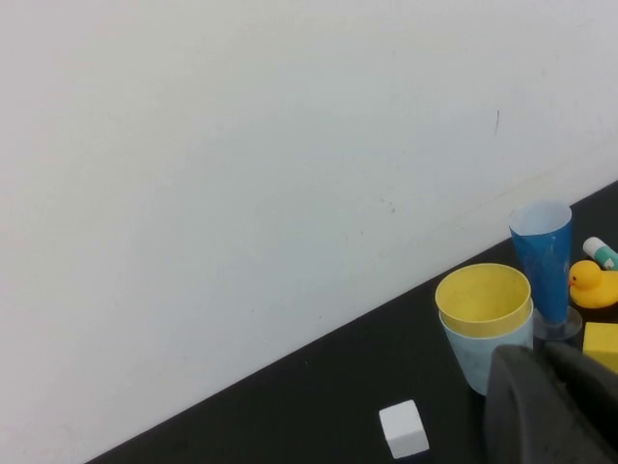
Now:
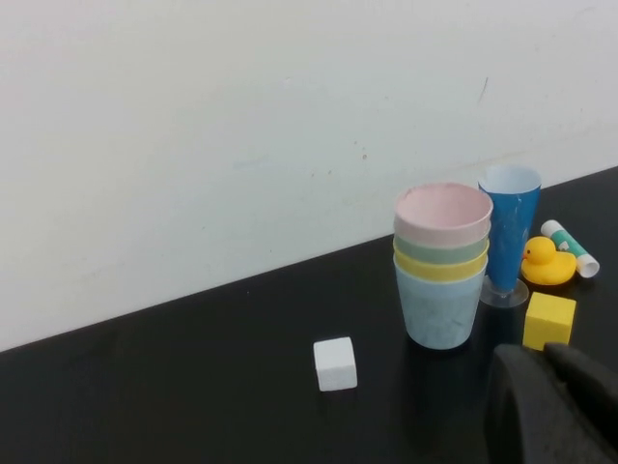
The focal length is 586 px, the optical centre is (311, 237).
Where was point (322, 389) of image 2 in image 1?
[395, 457]
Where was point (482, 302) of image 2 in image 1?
[537, 338]
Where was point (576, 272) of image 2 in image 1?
out of view
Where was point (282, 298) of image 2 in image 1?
[338, 364]
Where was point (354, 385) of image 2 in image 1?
[426, 448]
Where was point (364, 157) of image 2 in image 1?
[392, 212]
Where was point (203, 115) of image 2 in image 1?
[233, 209]
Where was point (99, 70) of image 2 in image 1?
[132, 191]
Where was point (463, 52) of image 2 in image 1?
[468, 95]
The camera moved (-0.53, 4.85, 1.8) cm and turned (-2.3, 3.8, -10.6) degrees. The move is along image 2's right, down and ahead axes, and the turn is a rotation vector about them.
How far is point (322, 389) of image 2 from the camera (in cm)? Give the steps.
Match in image 1: (395, 457)
Lens distortion: small
Without the rotation = (395, 457) rotated by (2.3, -3.8, 10.6) degrees = (316, 438)
Disparity in y = 438 - 389 = 49 px
Pixels from centre = 438 - 237 = 201 px
Depth = (focal length · move down - pixels from centre · move ahead) / disparity = (586 · 4.85 - 201 · 1.8) / 49 = (2842.1 - 361.8) / 49 = 2480.3 / 49 = 50.6 cm
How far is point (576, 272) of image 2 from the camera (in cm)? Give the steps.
Match in image 1: out of view, so can't triangulate
Depth ≈ 62.9 cm
